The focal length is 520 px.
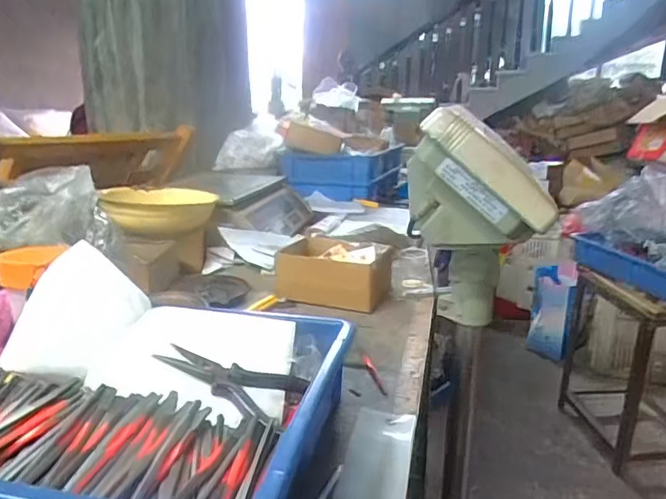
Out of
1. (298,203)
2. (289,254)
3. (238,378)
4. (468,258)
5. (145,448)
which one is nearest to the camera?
(145,448)

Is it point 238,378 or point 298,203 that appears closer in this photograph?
point 238,378

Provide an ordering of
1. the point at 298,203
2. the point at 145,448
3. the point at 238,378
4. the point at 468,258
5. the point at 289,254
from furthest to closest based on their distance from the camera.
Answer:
1. the point at 298,203
2. the point at 289,254
3. the point at 468,258
4. the point at 238,378
5. the point at 145,448

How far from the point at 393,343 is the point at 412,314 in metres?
0.10

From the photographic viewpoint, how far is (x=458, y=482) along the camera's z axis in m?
1.24

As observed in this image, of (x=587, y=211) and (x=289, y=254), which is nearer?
(x=289, y=254)

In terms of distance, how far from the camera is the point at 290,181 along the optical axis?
55.18 inches

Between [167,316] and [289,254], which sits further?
[289,254]

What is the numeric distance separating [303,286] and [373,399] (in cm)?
24.7

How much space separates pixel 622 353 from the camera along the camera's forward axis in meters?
1.68

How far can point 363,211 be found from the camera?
123.6cm

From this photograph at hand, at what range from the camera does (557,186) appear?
8.444 ft

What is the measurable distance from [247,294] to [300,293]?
0.310ft

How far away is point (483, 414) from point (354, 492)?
122.5 centimetres

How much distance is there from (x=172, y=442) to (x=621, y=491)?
1300 millimetres

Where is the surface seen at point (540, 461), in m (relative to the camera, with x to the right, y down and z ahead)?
(0.539, 0.549, 1.347)

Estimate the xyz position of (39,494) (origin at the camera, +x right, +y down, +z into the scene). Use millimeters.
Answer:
(-160, 134, 284)

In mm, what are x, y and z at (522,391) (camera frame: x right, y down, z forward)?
(591, 441, 1619)

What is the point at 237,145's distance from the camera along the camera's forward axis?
133.3cm

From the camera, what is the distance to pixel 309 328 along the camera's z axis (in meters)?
0.51

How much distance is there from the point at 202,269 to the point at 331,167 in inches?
21.73

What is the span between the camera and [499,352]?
1.76 meters

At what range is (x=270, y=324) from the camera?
20.01 inches
